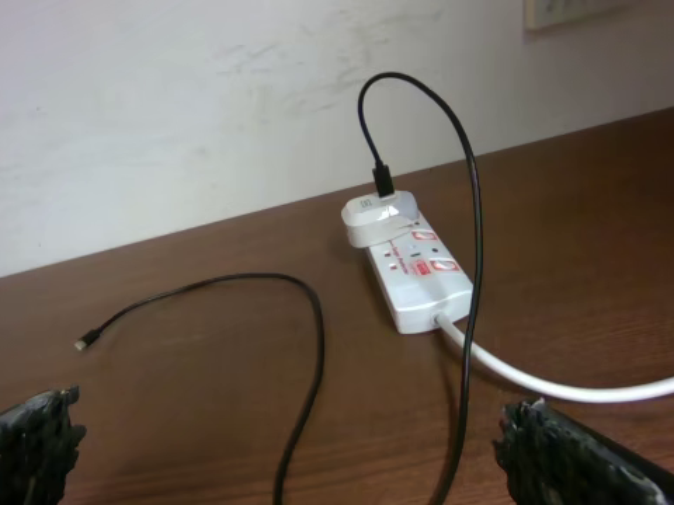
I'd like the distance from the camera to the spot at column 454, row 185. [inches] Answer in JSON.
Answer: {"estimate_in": 22.4}
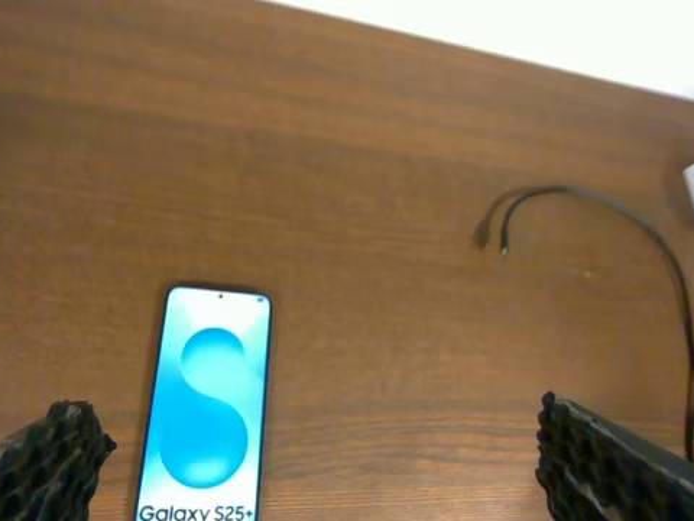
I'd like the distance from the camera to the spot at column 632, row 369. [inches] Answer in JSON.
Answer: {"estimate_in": 17.4}
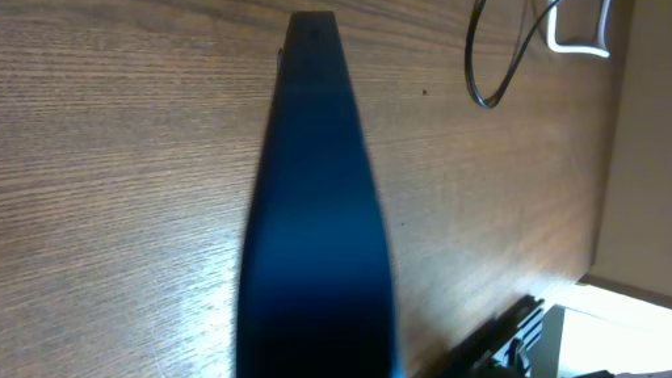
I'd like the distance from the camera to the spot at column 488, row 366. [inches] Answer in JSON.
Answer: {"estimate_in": 18.6}
